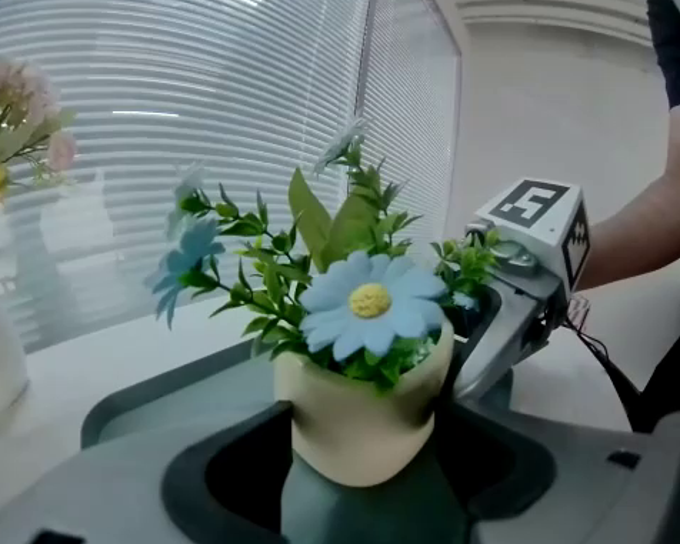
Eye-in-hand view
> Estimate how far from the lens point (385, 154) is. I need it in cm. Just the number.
73.2
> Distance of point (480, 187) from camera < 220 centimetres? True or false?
true
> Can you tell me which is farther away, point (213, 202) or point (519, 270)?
point (213, 202)
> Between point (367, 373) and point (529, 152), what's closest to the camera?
point (367, 373)
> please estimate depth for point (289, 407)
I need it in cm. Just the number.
9.8
